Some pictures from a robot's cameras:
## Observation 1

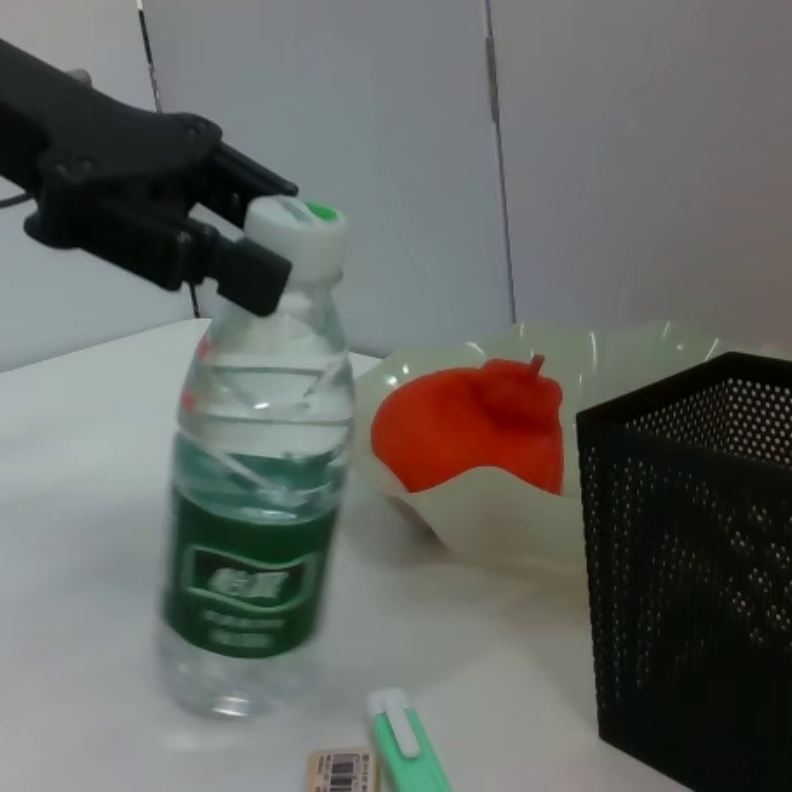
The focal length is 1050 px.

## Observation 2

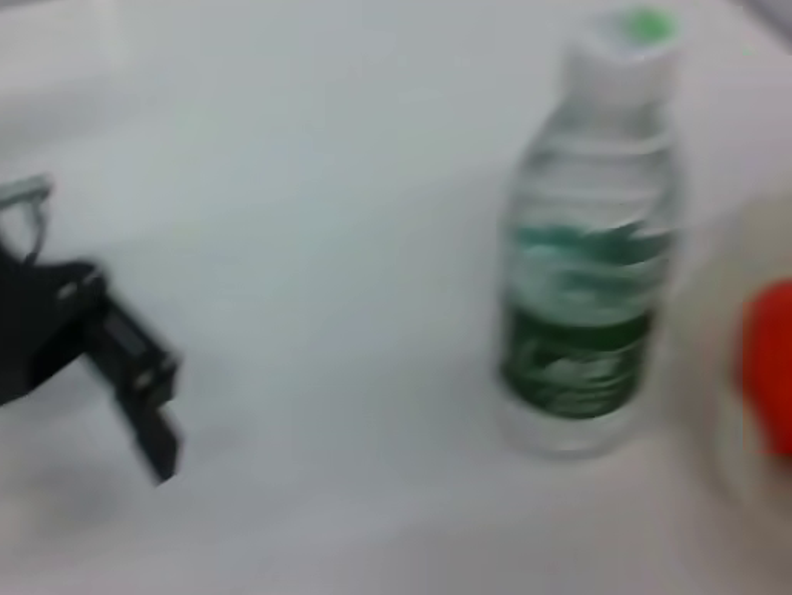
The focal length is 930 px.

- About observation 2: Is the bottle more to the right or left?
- right
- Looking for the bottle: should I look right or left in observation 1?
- left
